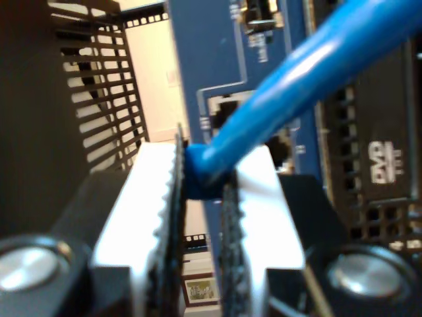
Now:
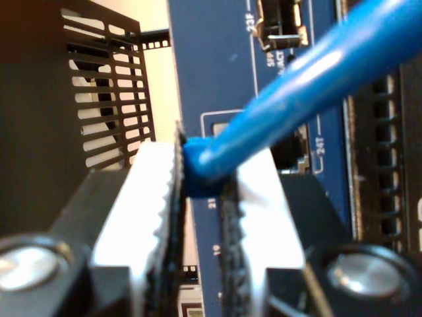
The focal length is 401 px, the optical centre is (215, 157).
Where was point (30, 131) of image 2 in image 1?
[31, 117]
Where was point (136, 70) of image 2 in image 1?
[120, 50]
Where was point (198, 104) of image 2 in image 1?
[195, 80]
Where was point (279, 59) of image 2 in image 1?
[259, 40]
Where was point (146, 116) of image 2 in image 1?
[133, 95]
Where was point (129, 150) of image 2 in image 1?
[121, 129]
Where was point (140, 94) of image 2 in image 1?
[125, 74]
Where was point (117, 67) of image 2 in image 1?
[102, 50]
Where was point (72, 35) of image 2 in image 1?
[60, 22]
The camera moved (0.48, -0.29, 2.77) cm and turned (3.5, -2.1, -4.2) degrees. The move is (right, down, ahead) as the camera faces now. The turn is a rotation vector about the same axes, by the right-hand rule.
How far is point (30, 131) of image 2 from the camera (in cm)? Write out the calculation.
Match in image 1: (31, 117)
Lens distortion: small
Without the rotation = (31, 117) rotated by (-3.5, 2.1, 4.2) degrees = (52, 129)
Shift in x = 52 - 30 = 22 px
Pixels from centre = 52 - 215 = -163 px
Depth = (focal length * move right - pixels from centre * move ahead) / shift = (401 * 0.48 - (-163) * 2.77) / 22 = (192.48 - (-451.51)) / 22 = 643.99 / 22 = 29.3 cm
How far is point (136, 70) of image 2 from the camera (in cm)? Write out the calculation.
Match in image 1: (120, 50)
Lens distortion: small
Without the rotation = (120, 50) rotated by (-3.5, 2.1, 4.2) degrees = (144, 71)
Shift in x = 144 - 136 = 8 px, too small to triangulate
Depth by eye: about 50.4 cm
